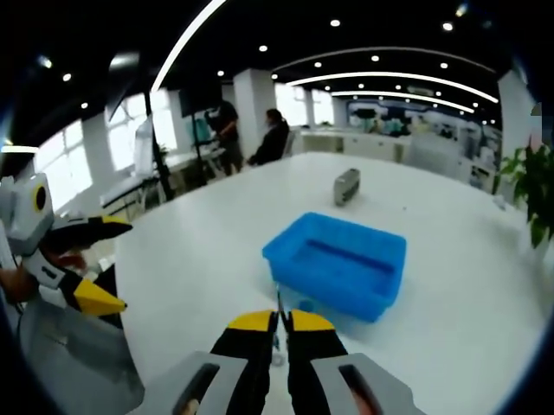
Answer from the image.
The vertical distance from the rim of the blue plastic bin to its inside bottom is 51 mm.
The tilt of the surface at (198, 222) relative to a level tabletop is 0 deg.
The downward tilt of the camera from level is 26 deg.
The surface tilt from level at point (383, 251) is 82 deg.
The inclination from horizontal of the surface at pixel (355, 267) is 2 deg.
